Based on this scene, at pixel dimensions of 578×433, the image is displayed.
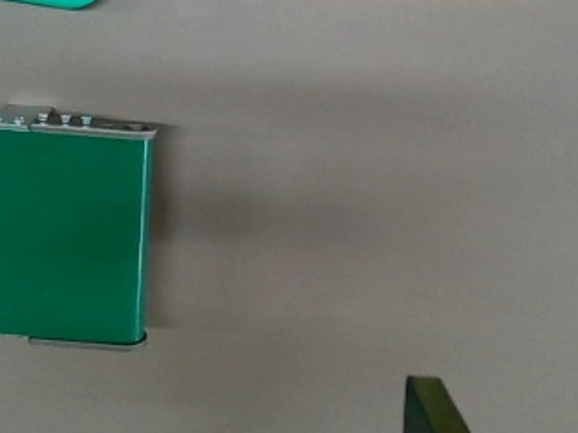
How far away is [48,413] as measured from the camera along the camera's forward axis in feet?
1.978

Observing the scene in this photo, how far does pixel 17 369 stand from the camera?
1.928ft

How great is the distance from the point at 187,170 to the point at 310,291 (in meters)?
0.138

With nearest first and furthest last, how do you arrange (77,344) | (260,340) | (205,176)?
1. (77,344)
2. (205,176)
3. (260,340)

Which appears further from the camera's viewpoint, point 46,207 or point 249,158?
point 249,158

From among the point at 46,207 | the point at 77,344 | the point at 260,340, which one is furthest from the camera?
the point at 260,340

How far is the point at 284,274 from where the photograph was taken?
22.46 inches

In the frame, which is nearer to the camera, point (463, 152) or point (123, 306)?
point (123, 306)

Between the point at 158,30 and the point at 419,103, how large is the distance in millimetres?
201

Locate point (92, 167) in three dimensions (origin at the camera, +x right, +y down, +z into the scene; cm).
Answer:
(-13.1, -3.3, 46.5)

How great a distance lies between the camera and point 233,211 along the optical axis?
1.806 feet

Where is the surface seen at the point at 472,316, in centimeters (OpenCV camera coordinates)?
(14.7, 7.9, 59.1)

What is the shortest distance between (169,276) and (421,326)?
20.7 centimetres

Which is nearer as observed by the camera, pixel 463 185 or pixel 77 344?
pixel 77 344

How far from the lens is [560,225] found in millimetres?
568

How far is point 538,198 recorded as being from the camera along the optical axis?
1.836 feet

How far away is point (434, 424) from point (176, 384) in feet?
1.613

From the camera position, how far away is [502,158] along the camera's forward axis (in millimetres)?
547

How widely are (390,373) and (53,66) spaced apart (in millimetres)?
364

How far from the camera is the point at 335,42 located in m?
0.511

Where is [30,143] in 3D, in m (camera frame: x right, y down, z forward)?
(-0.171, -0.048, 0.455)

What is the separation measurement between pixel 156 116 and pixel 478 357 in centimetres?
32.6

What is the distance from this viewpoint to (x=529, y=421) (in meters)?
0.626
